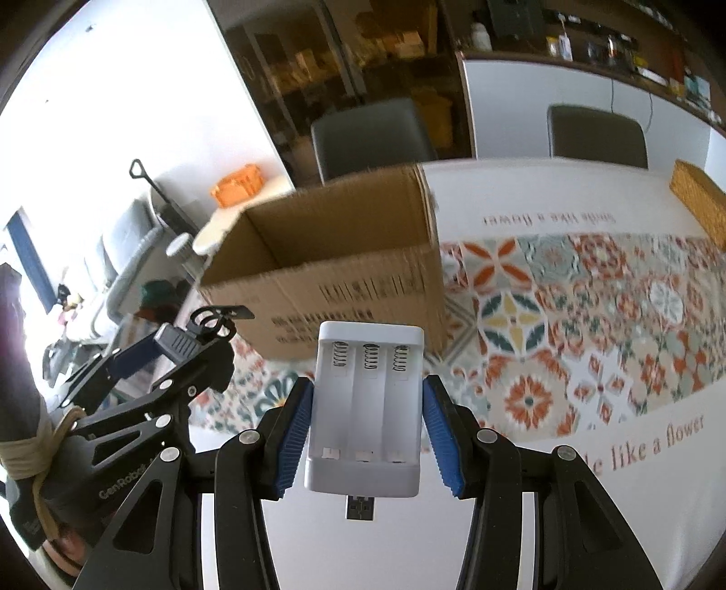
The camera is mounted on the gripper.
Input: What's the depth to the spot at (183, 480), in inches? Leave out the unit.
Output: 2
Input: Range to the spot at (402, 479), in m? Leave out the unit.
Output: 0.10
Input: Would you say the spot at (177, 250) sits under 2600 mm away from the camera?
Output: Yes.
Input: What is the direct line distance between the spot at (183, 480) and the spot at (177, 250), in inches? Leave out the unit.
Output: 66
